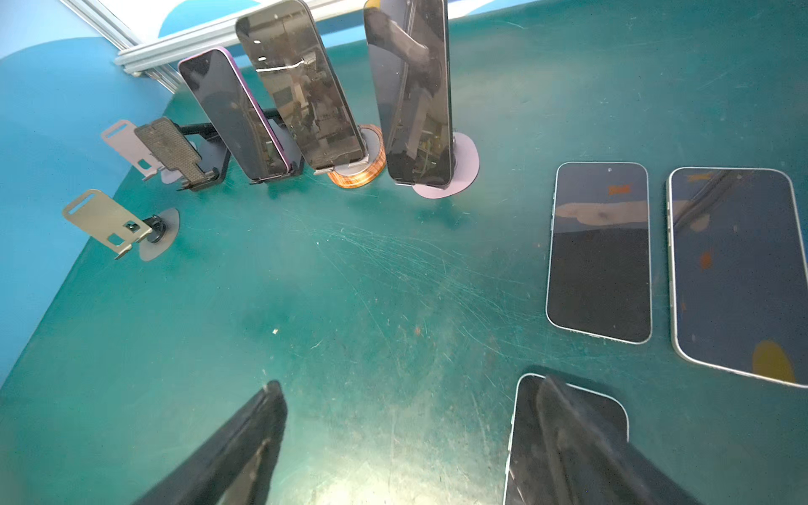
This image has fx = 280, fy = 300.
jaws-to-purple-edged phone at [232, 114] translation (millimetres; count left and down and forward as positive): [+209, -52, +311]
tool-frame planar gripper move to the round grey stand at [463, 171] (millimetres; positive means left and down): [-68, -1]
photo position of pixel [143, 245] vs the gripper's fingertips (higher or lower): higher
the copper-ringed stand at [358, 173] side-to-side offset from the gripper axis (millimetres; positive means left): +56
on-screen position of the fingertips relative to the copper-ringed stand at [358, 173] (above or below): below
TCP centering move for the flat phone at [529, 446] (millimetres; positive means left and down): [-92, +138]
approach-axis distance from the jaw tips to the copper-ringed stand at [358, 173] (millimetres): 289
